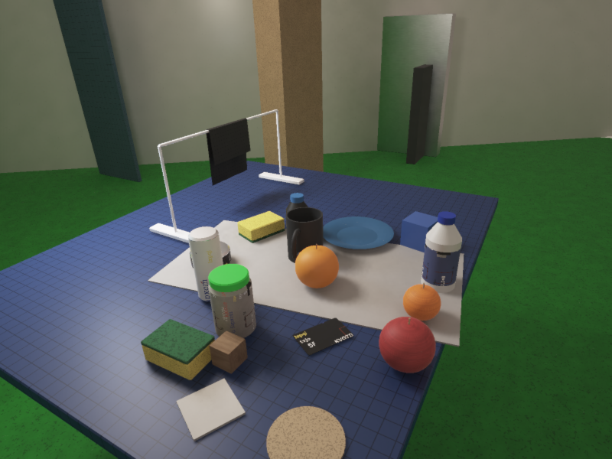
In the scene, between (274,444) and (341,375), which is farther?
(341,375)

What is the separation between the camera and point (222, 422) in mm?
521

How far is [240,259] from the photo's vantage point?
0.890 metres

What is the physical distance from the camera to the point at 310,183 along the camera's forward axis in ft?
4.326

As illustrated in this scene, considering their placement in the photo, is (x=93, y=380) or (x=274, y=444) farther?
(x=93, y=380)

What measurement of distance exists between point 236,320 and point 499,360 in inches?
47.41

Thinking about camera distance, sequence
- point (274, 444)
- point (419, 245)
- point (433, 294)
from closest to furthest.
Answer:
point (274, 444) → point (433, 294) → point (419, 245)

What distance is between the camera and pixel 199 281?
2.408 feet

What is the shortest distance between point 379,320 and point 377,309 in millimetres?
29

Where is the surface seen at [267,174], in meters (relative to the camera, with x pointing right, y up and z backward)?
(-0.130, 0.187, -1.369)

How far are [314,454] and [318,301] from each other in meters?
0.301

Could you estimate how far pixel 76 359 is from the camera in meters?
0.635

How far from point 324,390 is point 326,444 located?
3.32 inches

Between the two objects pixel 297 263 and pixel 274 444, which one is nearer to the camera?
pixel 274 444

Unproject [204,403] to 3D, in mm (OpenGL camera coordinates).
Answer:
(-137, -235, -549)

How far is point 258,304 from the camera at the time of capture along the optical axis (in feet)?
2.449

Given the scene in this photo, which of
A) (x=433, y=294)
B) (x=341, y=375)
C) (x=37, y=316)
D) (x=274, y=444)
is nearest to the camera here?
(x=274, y=444)

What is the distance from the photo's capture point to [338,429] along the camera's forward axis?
50.7 cm

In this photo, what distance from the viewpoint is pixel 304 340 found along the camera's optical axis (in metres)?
0.652

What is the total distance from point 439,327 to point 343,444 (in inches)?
10.64

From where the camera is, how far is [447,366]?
1.448m

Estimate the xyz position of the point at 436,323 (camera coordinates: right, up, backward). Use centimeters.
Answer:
(21.8, -15.8, -68.0)

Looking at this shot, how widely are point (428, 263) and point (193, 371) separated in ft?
1.453
